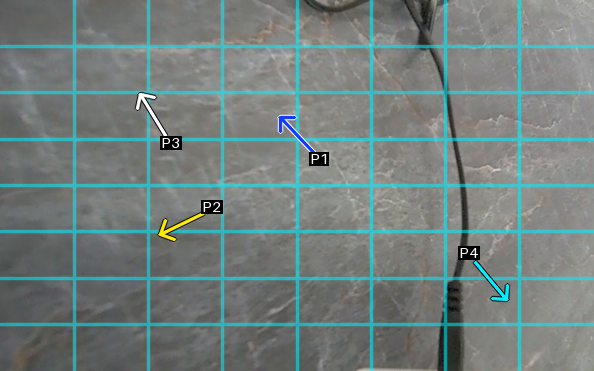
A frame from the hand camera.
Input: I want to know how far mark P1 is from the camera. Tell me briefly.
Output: Looks like 11.6 centimeters.
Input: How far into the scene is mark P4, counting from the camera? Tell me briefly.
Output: Around 13.6 centimeters.
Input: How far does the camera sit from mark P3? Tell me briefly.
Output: Estimated at 10.3 centimeters.
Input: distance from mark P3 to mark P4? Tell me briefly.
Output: About 14.0 centimeters apart.
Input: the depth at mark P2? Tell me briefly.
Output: 9.6 centimeters.
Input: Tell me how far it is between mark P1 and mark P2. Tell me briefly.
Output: The distance is about 4.4 centimeters.
